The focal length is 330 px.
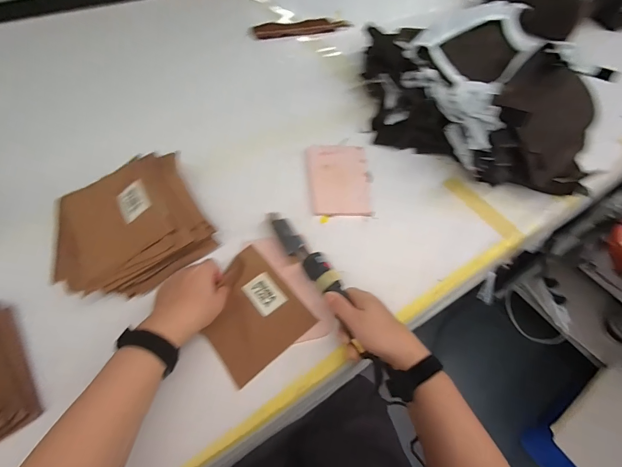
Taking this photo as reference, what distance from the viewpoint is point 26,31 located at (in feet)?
3.245

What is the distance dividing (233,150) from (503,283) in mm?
1094

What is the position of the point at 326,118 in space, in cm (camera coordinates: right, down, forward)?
(3.8, -29.1, 83.5)

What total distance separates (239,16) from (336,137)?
63.0 centimetres

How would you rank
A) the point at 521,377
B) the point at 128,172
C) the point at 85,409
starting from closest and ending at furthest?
the point at 85,409
the point at 128,172
the point at 521,377

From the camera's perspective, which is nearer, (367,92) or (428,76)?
(428,76)

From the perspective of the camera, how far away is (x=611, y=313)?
1.127 metres

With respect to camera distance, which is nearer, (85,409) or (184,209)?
(85,409)

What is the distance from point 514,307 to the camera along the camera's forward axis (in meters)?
1.241

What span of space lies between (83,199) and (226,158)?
0.309 m

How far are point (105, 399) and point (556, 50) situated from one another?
912 mm

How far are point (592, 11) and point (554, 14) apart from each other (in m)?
0.193

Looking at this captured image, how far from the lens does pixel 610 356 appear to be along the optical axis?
44.51 inches

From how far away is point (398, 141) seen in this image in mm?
707

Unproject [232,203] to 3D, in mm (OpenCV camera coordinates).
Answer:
(-165, -63, 695)

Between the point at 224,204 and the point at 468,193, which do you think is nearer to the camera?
the point at 468,193

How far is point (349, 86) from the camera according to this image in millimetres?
848

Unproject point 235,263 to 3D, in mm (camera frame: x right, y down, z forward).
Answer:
(-119, 48, 517)

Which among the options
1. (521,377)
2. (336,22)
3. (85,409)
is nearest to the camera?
(85,409)

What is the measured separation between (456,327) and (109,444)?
1.355 metres

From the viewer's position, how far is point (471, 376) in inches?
53.26

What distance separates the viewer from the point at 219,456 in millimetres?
399

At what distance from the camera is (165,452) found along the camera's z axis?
392 mm
